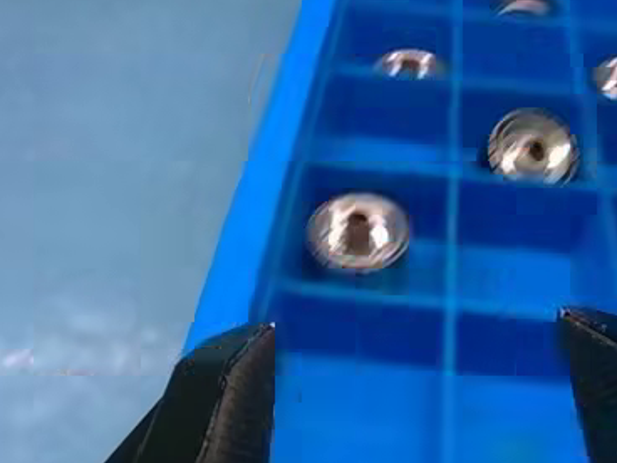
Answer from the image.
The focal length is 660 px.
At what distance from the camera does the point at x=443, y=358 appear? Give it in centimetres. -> Somewhere near 19.4cm.
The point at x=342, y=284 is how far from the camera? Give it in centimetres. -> Roughly 22.2cm.
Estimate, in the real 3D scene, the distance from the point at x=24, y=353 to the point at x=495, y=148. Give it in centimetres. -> It's about 18.5cm.
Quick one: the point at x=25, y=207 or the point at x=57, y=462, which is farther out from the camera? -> The point at x=25, y=207 is deeper.
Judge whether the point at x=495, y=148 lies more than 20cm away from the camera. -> Yes
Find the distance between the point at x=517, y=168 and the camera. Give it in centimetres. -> I'd estimate 24.5cm.
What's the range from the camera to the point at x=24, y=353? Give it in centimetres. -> 23.4cm, roughly.
